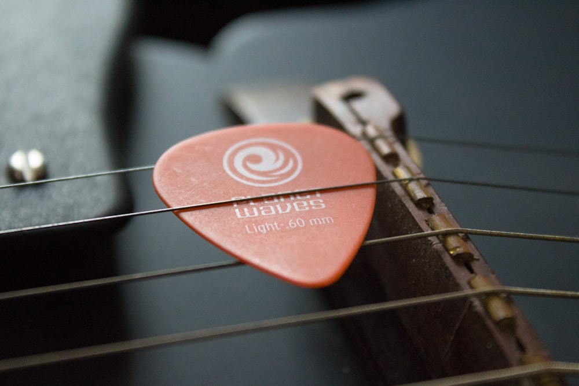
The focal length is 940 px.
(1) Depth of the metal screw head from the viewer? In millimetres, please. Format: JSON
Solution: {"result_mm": 120}
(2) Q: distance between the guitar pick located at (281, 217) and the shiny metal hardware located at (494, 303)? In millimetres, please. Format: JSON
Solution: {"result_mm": 27}
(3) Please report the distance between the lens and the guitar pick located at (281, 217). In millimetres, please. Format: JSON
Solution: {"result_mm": 111}
